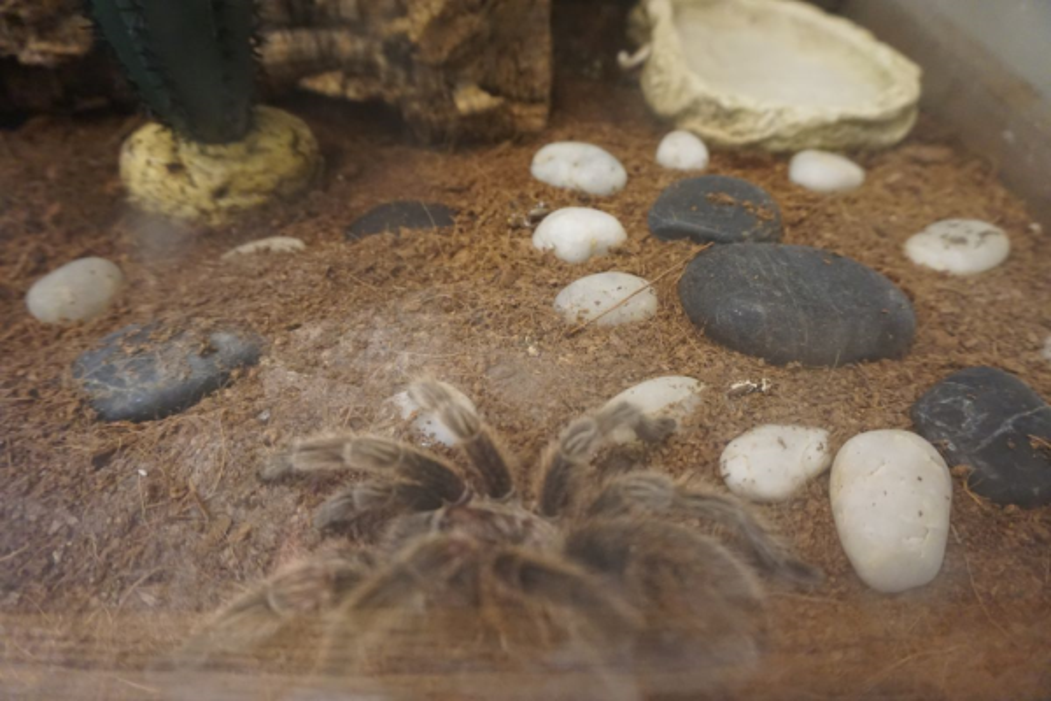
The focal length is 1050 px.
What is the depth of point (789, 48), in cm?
50.9
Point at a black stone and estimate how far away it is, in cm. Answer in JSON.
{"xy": [796, 305], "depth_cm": 31.5}
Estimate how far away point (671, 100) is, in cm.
46.4
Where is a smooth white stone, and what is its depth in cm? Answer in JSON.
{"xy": [892, 509], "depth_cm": 26.8}
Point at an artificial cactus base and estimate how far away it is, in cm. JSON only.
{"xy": [219, 169], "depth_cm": 40.1}
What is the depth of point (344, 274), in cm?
35.1
